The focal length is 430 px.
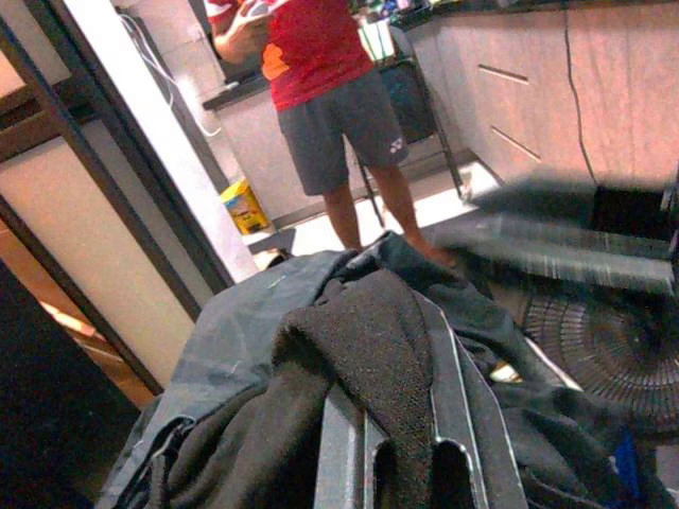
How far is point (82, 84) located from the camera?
880mm

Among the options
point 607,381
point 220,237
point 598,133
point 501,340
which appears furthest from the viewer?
point 220,237

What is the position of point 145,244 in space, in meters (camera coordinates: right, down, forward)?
(-0.411, -0.019, 0.898)

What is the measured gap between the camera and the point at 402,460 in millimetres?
63

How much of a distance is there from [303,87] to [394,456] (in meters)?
1.30

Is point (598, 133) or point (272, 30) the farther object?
point (272, 30)

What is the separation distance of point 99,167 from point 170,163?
21.5 centimetres

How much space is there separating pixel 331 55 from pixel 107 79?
23.16 inches

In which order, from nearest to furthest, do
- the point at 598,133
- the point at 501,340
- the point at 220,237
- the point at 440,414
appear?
the point at 440,414, the point at 501,340, the point at 598,133, the point at 220,237

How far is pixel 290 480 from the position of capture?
0.08 metres

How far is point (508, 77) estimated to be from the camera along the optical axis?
1.34 meters

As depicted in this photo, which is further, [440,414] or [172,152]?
[172,152]

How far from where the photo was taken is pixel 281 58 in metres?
1.22

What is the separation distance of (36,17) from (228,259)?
0.63m

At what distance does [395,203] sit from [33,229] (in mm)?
1025

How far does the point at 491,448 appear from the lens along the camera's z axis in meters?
0.07

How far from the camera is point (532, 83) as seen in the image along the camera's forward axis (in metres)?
1.19

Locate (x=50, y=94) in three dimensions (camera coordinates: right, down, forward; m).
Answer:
(-0.524, -0.284, 0.772)

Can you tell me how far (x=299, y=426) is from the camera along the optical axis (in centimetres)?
8.0

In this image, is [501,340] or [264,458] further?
[501,340]

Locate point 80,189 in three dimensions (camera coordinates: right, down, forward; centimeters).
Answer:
(-53.0, -13.0, 86.9)

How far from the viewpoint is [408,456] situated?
6.3cm

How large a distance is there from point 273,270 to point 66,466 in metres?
0.21
